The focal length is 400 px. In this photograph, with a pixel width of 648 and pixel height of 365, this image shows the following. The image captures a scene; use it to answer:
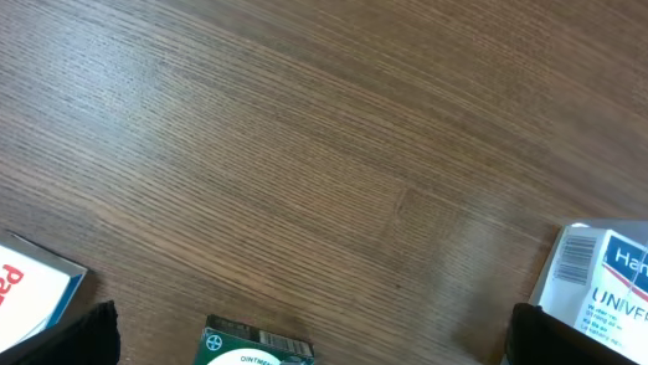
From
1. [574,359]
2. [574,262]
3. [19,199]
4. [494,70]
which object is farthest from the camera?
[494,70]

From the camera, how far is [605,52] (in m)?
0.276

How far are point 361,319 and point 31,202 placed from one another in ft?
0.657

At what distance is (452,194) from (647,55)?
174mm

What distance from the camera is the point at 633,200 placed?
0.278 m

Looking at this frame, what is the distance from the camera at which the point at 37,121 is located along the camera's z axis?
0.717 feet

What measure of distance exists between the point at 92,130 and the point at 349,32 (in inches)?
6.34

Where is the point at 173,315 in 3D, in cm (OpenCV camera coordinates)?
(-8.6, 7.6, 22.9)

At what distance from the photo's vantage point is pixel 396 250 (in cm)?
25.1

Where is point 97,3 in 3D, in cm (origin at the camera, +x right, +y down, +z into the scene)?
(-12.9, -10.2, 22.5)

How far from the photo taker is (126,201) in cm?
22.5

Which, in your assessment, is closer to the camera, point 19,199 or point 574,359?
point 574,359

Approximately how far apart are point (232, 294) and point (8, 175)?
0.140 meters

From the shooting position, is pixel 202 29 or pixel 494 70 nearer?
pixel 202 29

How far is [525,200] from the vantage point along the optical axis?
0.265 metres

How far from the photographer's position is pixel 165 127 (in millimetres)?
229

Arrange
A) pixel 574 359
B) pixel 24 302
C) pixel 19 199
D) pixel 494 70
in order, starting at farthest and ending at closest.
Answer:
1. pixel 494 70
2. pixel 19 199
3. pixel 24 302
4. pixel 574 359

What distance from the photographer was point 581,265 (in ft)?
0.775

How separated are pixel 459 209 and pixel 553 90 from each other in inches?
4.07

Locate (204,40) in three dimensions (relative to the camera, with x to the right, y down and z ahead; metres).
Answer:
(-0.070, -0.083, 0.234)

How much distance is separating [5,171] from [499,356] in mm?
315

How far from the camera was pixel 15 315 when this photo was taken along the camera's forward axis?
190 millimetres

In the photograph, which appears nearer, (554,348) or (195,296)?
(554,348)
